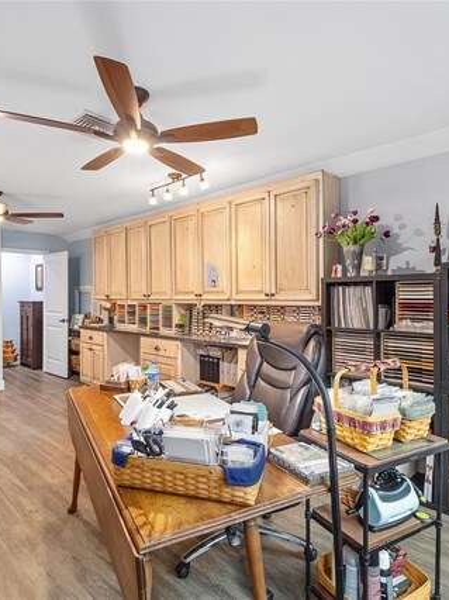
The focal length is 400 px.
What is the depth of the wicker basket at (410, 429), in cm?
152.0
